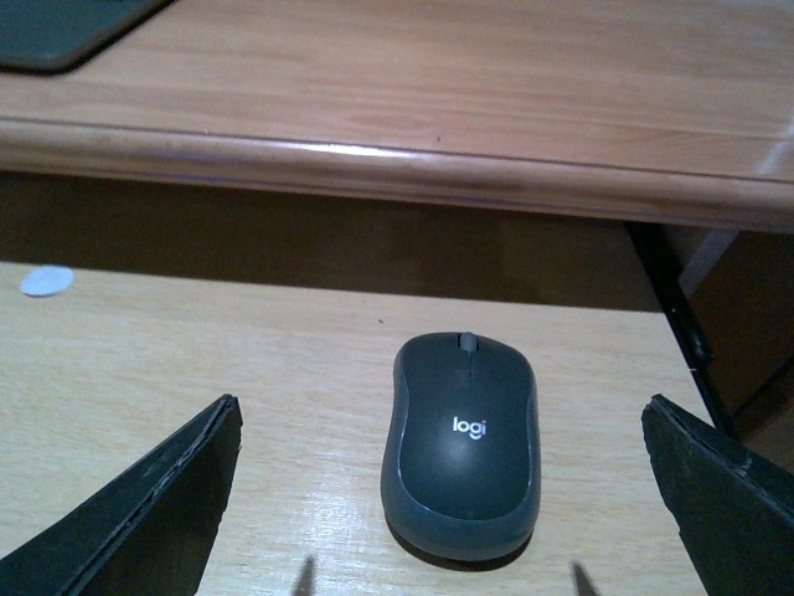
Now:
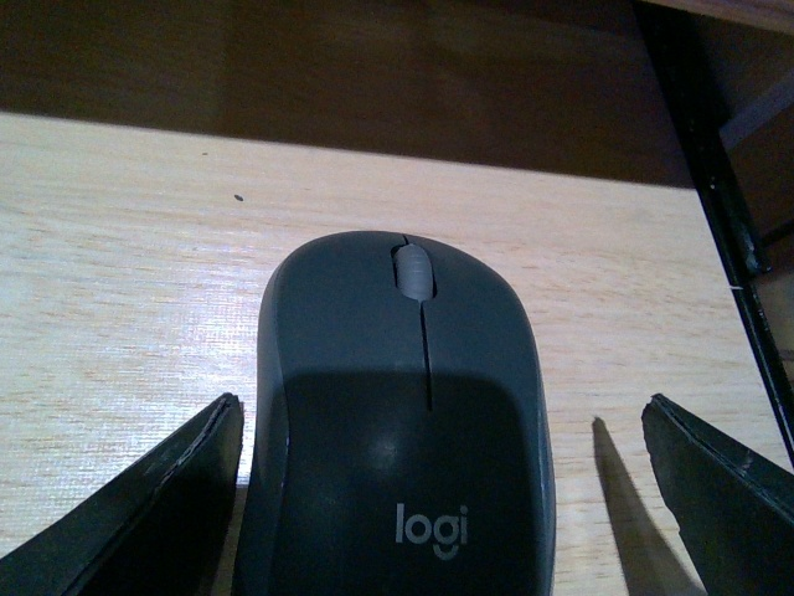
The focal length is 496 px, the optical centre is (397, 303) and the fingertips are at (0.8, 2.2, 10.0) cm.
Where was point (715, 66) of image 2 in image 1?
[667, 243]
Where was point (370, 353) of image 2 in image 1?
[444, 368]
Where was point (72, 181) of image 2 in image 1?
[302, 314]
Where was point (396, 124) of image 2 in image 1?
[466, 285]
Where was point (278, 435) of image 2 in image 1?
[403, 404]
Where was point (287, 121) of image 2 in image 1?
[406, 285]
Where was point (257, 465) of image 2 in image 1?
[393, 424]
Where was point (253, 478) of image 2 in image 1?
[391, 429]
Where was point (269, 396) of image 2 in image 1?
[399, 393]
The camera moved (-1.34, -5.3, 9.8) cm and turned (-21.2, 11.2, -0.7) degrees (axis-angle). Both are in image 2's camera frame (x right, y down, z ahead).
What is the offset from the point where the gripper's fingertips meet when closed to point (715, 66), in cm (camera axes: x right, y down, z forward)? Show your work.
In image 1: (667, 243)
Lens distortion: small
Corrected for the turn = (667, 243) rotated by (21.2, -11.2, 0.7) degrees = (576, 56)
Parallax in x = 576 - 715 = -139 px
Pixels from centre = 576 - 397 = 179 px
Depth = (focal length * move right - pixels from centre * move ahead) / parallax = (496 * (-1.34) - 179 * 9.8) / (-139) = (-664.64 - 1754.2) / (-139) = -2418.84 / (-139) = 17.4 cm
Right of the camera: about 11.3 cm
Down from the camera: about -8.4 cm
From the fingertips = (right, down, depth) - fingertips = (11.3, -8.4, 17.4) - (0.8, 2.2, 10.0) = (10.5, -10.6, 7.4) cm
Would closing now pinch that exact spot? no
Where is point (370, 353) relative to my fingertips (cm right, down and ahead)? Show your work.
In image 1: (444, 368)
Lens distortion: small
Corrected for the turn = (444, 368) rotated by (21.2, -11.2, 0.7) degrees = (346, 181)
Parallax in y = 181 - 353 = -172 px
Pixels from centre = 181 - 303 = -122 px
Depth = (focal length * move down - pixels from centre * move ahead) / parallax = (496 * (-5.3) - (-122) * 9.8) / (-172) = (-2628.8 - (-1195.6)) / (-172) = -1433.2 / (-172) = 8.3 cm
Right of the camera = (x - centre x) * depth / focal length = (370 - 397) * 8.3 / 496 = -0.5 cm
Down from the camera = (y - centre y) * depth / focal length = (353 - 303) * 8.3 / 496 = 0.8 cm
From the fingertips = (right, down, depth) - fingertips = (-0.5, 0.8, 8.3) - (0.8, 2.2, 10.0) = (-1.3, -1.4, -1.7) cm
Would closing now pinch that exact spot? no
